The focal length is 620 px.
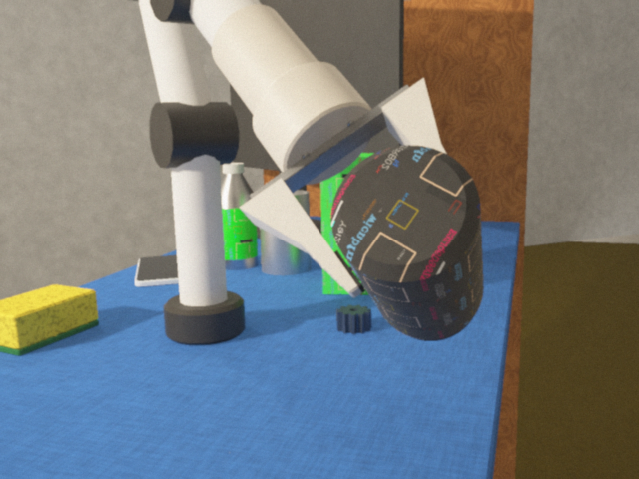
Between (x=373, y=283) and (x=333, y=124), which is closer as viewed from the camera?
(x=373, y=283)

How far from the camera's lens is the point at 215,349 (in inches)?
22.58

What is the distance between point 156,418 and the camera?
0.442m

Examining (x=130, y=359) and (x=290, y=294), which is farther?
(x=290, y=294)

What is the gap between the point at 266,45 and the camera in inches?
15.42

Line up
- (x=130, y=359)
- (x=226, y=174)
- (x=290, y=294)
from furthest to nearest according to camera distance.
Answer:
(x=226, y=174) > (x=290, y=294) > (x=130, y=359)

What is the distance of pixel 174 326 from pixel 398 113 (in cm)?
32.7

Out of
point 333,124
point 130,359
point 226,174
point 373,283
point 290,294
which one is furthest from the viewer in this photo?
point 226,174

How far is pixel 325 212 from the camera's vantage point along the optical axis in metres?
0.727

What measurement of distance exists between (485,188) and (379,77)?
0.442 m

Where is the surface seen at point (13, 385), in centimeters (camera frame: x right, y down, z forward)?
(-25.1, 12.0, 50.4)

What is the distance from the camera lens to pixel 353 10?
927 mm

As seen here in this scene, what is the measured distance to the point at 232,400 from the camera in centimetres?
46.8

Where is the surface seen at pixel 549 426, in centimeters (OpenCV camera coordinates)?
(74.1, 60.2, 198.2)

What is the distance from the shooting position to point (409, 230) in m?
0.273

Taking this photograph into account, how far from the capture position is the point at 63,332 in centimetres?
61.1

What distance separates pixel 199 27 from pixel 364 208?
23.9cm

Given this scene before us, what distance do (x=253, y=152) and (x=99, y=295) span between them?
0.582 metres

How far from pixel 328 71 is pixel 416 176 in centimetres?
12.7

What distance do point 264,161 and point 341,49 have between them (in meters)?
0.339

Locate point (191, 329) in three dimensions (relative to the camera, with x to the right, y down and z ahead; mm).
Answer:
(-120, 85, 578)

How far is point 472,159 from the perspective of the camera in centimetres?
123.4

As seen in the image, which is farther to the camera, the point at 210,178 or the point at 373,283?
the point at 210,178
